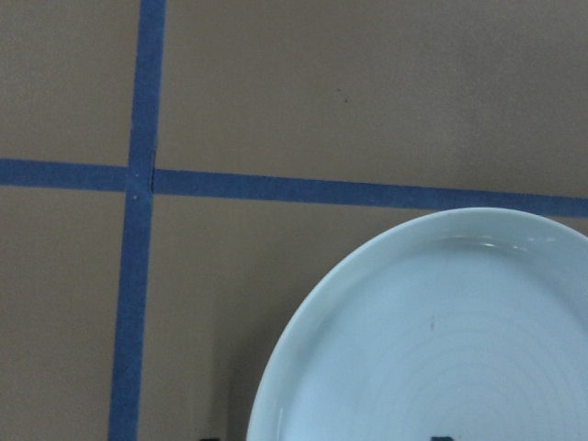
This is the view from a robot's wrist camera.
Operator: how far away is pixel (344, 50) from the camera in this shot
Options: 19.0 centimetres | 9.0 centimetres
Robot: 19.0 centimetres
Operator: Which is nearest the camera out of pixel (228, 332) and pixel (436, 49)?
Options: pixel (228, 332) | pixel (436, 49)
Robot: pixel (228, 332)
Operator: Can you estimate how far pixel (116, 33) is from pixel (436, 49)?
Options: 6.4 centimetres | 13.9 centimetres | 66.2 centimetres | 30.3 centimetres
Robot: 13.9 centimetres
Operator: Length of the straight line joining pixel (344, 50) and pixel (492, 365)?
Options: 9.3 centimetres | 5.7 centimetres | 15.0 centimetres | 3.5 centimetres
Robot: 15.0 centimetres
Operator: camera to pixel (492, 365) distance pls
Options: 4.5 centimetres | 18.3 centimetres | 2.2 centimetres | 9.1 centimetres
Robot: 18.3 centimetres
